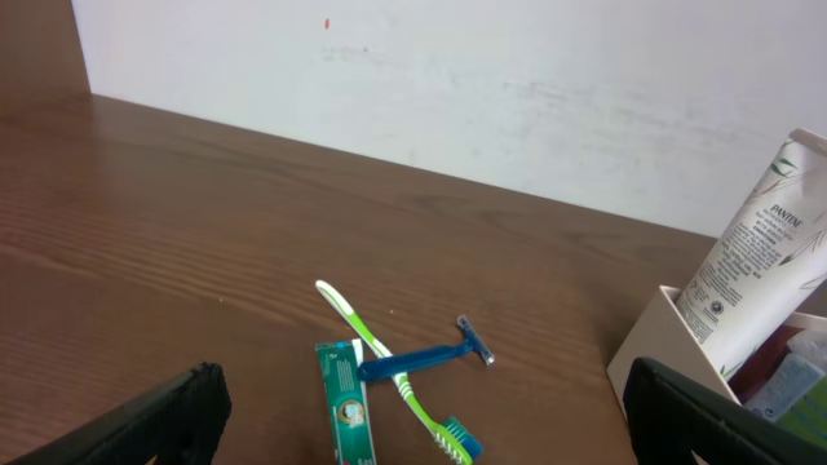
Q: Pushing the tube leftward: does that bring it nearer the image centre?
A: Yes
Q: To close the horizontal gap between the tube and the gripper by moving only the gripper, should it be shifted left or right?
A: Right
